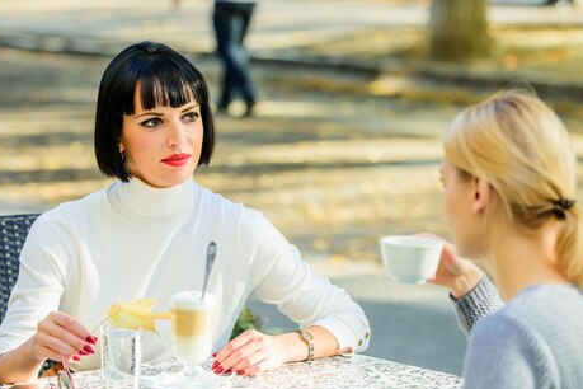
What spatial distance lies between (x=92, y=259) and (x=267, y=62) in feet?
68.3

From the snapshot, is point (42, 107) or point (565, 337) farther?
point (42, 107)

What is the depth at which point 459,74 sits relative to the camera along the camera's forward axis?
2219 centimetres

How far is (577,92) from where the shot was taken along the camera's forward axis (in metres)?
20.6

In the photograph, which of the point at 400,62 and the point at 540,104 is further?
the point at 400,62

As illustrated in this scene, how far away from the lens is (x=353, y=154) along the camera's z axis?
16100mm

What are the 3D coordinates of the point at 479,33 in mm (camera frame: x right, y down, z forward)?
(2296, -1962, 23506)

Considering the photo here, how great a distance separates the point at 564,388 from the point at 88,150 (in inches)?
523

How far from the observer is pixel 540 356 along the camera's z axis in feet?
10.9

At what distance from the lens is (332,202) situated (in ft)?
43.7

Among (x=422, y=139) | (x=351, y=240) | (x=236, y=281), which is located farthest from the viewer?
(x=422, y=139)

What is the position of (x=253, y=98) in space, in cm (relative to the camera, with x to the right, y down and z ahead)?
(-38, -96, 1920)

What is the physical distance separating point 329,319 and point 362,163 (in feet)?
35.3

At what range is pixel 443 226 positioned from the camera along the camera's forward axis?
12267 mm

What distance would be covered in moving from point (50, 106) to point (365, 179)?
674 centimetres

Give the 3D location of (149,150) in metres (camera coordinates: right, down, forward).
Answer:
(-0.35, -0.11, 4.70)

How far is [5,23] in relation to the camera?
32.8 meters

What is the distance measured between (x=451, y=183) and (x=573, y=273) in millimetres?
280

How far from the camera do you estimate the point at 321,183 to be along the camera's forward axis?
560 inches

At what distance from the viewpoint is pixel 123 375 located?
4.04m

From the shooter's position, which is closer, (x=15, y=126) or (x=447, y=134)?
(x=447, y=134)

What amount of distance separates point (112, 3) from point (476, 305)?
111ft

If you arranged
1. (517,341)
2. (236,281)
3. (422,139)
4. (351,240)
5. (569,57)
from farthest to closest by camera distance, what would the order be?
(569,57), (422,139), (351,240), (236,281), (517,341)
